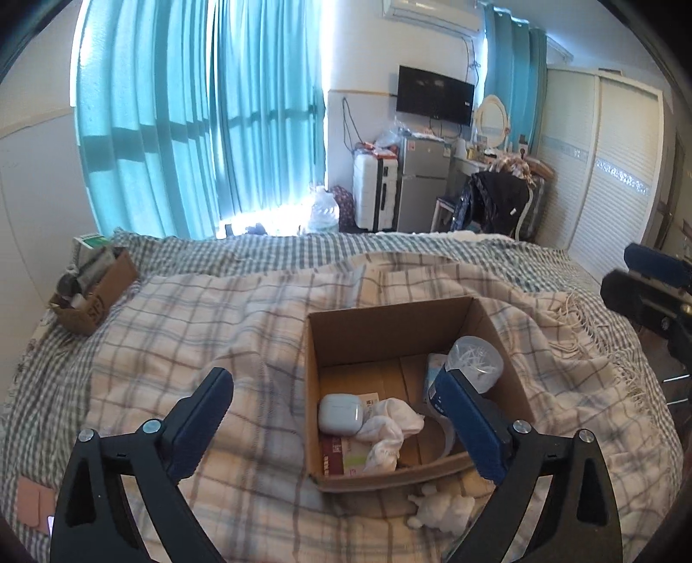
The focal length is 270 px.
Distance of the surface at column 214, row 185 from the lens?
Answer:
From the viewpoint of this photo, the surface at column 214, row 185 is 1.91 metres away.
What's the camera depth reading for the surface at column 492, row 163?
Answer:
The distance between the lens and the surface at column 492, row 163 is 1.28 metres.
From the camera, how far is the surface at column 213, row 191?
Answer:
From the look of it, the surface at column 213, row 191 is 1.92 metres from the camera.
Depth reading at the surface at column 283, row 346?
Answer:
The estimated depth of the surface at column 283, row 346 from the camera is 0.35 metres.
